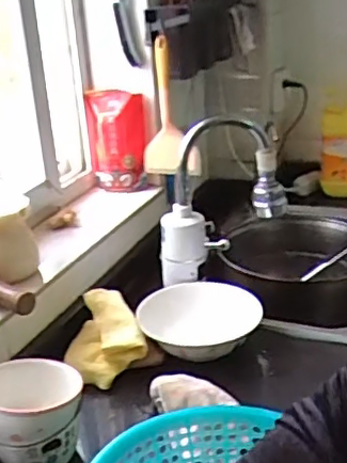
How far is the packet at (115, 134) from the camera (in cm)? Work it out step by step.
Opposite edges: (113, 89), (125, 191)
Actual size ≈ 20.2 cm
Size in the image = √((125 − 113)² + (191 − 89)²) = 103 px
Focal length ≈ 620 px
Distance from the camera = focal length × actual size / size in the image = 620 × 20.2 / 103 = 121.6 cm
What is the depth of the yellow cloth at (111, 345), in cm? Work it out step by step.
Opposite edges: (85, 293), (143, 358)
Actual size ≈ 12.5 cm
Size in the image = √((143 − 85)² + (358 − 293)²) = 87 px
Distance from the camera = focal length × actual size / size in the image = 620 × 12.5 / 87 = 89.1 cm
